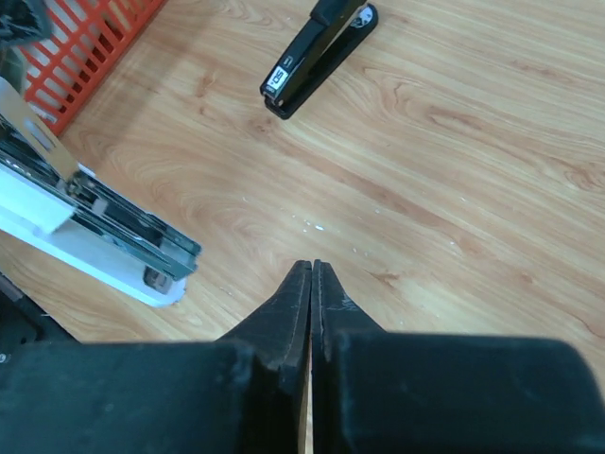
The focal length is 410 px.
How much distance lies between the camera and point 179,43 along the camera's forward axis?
0.466 meters

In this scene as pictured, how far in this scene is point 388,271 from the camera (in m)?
0.345

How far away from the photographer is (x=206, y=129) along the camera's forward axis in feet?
1.395

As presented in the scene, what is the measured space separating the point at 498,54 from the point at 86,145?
1.442ft

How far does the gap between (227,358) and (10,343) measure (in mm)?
462

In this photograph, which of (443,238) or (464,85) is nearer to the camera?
(443,238)

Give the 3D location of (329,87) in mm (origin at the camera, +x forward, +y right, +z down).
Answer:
(408, 28, -141)

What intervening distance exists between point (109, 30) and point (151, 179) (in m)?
0.171

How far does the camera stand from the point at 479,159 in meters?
0.355

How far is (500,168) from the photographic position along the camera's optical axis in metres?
0.349

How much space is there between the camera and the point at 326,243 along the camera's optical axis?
14.32 inches

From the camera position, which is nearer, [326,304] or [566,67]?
[326,304]

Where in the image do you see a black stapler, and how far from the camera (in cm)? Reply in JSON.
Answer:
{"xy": [320, 52], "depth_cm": 38.5}

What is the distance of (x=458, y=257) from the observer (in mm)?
336

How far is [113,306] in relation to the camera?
1.282 ft

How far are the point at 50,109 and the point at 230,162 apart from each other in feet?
0.666

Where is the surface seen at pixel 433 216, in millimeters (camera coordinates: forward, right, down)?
(350, 114, -9)

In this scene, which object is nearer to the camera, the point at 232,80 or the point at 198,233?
the point at 198,233
